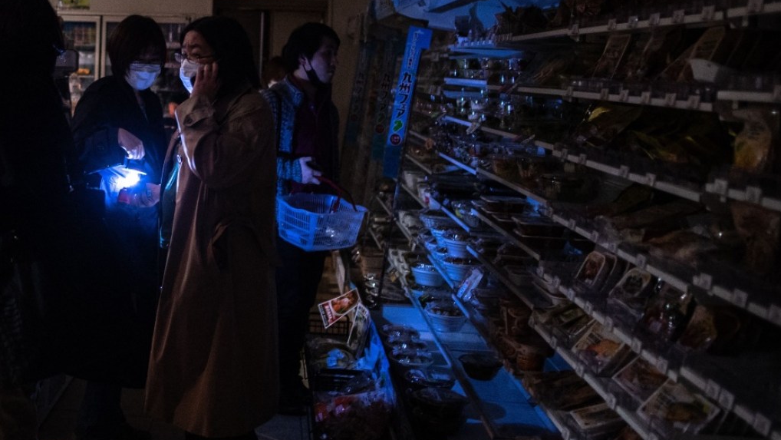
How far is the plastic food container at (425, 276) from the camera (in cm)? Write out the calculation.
Edge pixels: (412, 274), (441, 275)
Physical span ≈ 16.1 cm
Apparent span = √((441 - 412)² + (275 - 274)²) = 29 px
Focal length ≈ 760 px
Distance from the camera = focal length × physical span / apparent span = 760 × 16.1 / 29 = 421.9 cm
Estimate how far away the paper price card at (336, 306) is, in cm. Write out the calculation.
Edge pixels: (320, 317), (360, 299)
Physical span ≈ 23.2 cm
Apparent span = √((360 - 320)² + (317 - 299)²) = 44 px
Distance from the camera = focal length × physical span / apparent span = 760 × 23.2 / 44 = 400.7 cm
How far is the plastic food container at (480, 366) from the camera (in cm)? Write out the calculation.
Edge pixels: (460, 363), (503, 364)
Physical span ≈ 18.0 cm
Apparent span = √((503 - 460)² + (364 - 363)²) = 43 px
Distance from the camera = focal length × physical span / apparent span = 760 × 18.0 / 43 = 318.1 cm
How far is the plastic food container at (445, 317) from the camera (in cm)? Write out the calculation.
Edge pixels: (427, 316), (466, 319)
Physical span ≈ 19.7 cm
Apparent span = √((466 - 427)² + (319 - 316)²) = 39 px
Distance from the camera = focal length × physical span / apparent span = 760 × 19.7 / 39 = 383.9 cm
